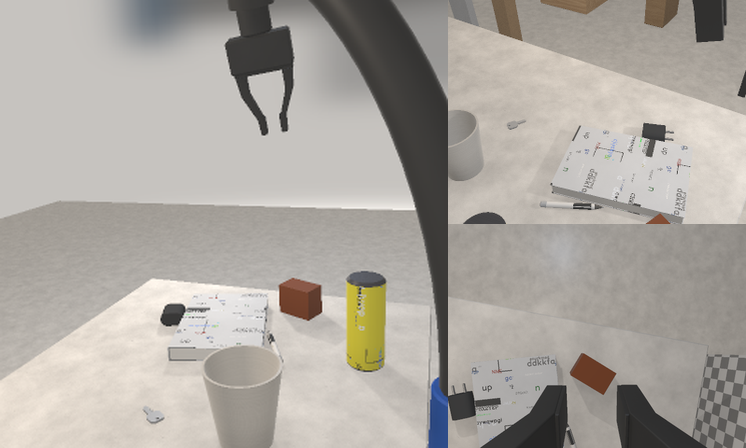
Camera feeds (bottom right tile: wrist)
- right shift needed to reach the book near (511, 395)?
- no
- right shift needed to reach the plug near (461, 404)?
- no
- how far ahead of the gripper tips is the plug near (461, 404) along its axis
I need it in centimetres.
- 25.2cm
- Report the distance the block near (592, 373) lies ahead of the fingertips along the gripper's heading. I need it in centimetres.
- 26.2cm
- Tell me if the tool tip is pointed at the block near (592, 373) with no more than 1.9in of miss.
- no
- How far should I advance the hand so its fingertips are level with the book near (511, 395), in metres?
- 0.268m
